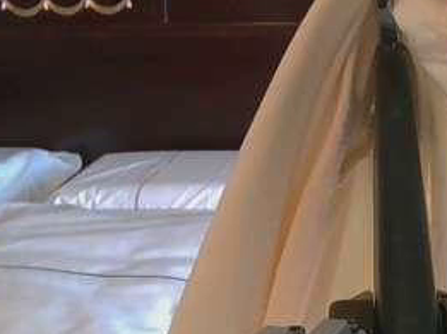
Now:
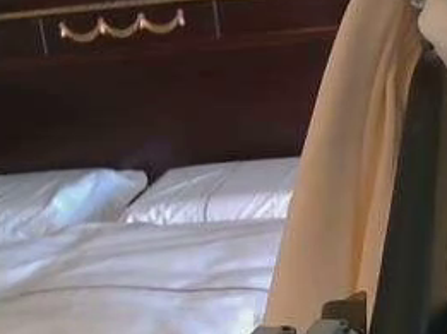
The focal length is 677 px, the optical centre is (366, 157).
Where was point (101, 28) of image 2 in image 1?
[45, 4]
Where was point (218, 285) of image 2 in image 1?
[139, 272]
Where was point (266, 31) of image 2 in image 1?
[215, 22]
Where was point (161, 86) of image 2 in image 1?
[103, 69]
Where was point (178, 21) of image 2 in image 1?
[126, 3]
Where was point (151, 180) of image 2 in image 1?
[86, 163]
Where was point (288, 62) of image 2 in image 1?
[235, 55]
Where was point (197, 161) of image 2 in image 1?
[135, 148]
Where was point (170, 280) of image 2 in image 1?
[90, 264]
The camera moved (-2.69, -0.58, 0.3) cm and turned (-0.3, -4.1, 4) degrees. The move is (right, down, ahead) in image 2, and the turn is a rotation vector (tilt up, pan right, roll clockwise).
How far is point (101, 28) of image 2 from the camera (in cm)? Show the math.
Match in image 1: (45, 4)
Lens distortion: small
Corrected for the turn = (45, 4) rotated by (0.3, 4.1, -4) degrees = (93, 26)
Parallax in x = 93 − 101 = -8 px, too small to triangulate
Depth ≈ 178.8 cm
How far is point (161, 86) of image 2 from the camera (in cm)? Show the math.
Match in image 1: (103, 69)
Lens distortion: small
Corrected for the turn = (103, 69) rotated by (0.3, 4.1, -4) degrees = (152, 84)
Parallax in x = 152 − 161 = -9 px, too small to triangulate
Depth ≈ 181.0 cm
